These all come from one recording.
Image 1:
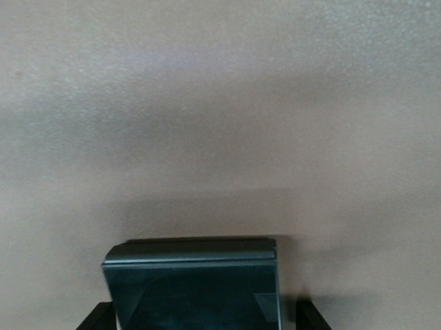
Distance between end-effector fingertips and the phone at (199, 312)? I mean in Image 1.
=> The gap is 3.7 centimetres.
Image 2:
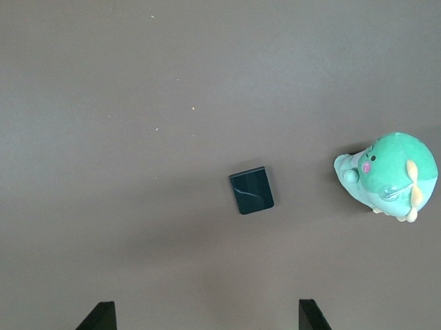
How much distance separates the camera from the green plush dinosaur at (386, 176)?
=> 43.2 centimetres, roughly.
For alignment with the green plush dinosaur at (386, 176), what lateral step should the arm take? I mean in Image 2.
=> It comes to 23.4 centimetres to the right.
